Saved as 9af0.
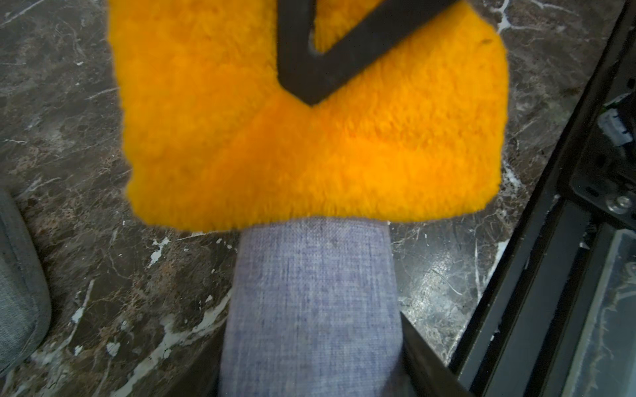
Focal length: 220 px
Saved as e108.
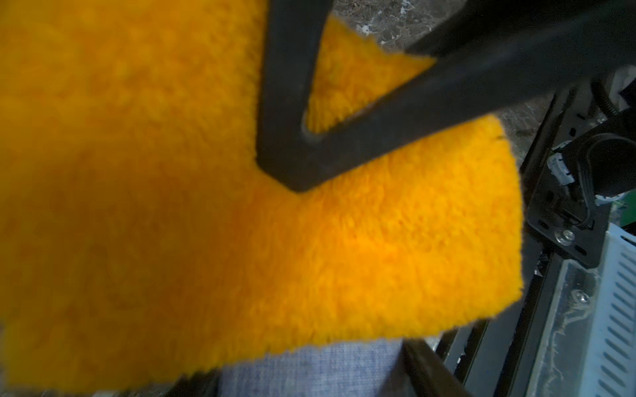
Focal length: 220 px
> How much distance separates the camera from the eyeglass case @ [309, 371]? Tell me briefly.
6.2 cm.
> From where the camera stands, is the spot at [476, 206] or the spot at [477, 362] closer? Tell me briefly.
That's the spot at [476, 206].
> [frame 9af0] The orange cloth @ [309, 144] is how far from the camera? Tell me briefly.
Around 7.3 cm.
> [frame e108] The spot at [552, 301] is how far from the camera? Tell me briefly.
I'd say 19.1 cm.
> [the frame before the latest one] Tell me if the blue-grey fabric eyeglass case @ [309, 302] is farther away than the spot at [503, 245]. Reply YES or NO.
NO.
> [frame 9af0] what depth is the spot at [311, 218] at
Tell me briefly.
That's 7.2 cm.
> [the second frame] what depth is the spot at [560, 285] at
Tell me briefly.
Roughly 19.7 cm from the viewpoint.
